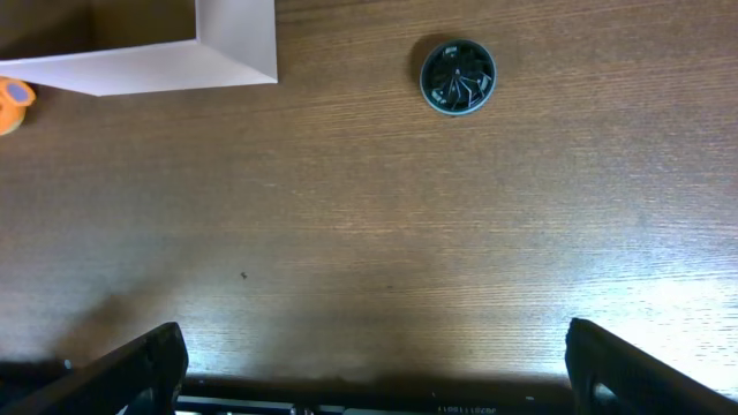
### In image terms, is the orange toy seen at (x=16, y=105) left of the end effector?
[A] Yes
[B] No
[A] Yes

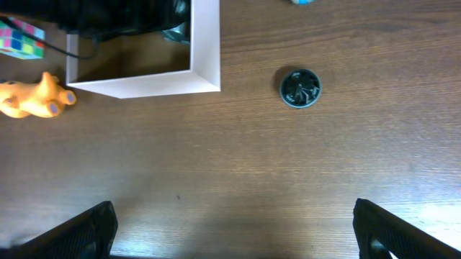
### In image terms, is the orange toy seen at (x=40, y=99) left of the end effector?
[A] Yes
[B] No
[A] Yes

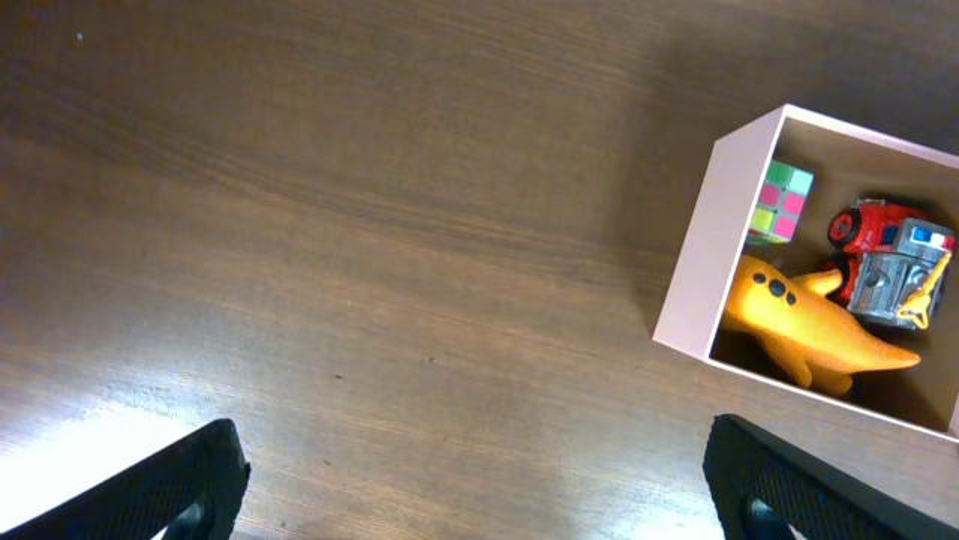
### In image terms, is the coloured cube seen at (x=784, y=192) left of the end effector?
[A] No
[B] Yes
[A] No

